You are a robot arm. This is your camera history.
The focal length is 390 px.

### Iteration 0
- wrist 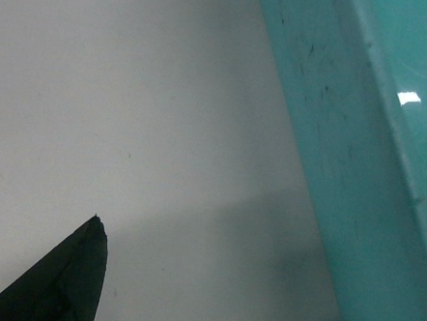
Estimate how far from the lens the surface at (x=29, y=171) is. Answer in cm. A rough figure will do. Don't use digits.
Sixteen centimetres
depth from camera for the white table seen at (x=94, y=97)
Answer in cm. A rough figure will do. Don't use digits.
Seventeen centimetres
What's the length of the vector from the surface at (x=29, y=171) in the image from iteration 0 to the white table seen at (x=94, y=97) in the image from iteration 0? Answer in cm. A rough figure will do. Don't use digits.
Four centimetres

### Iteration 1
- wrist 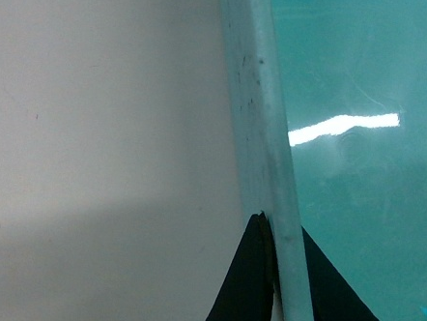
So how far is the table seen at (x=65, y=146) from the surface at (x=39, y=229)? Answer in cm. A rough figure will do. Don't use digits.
Three centimetres
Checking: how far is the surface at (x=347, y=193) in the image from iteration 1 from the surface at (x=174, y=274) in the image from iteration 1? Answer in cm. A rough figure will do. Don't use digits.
Eight centimetres
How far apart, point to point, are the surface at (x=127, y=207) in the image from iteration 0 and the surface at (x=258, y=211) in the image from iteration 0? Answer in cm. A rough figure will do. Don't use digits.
Five centimetres
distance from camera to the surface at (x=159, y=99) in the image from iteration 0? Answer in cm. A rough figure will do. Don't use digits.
Seventeen centimetres
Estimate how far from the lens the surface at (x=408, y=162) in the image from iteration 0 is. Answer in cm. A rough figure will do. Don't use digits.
Eight centimetres
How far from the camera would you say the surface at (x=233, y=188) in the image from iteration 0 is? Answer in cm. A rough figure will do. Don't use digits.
Sixteen centimetres
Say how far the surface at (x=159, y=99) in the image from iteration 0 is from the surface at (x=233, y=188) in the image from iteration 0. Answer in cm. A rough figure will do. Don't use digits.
Five centimetres
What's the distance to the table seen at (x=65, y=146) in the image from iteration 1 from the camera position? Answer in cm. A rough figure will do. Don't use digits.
Sixteen centimetres
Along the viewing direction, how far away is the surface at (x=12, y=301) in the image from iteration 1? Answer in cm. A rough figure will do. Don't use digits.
Fourteen centimetres
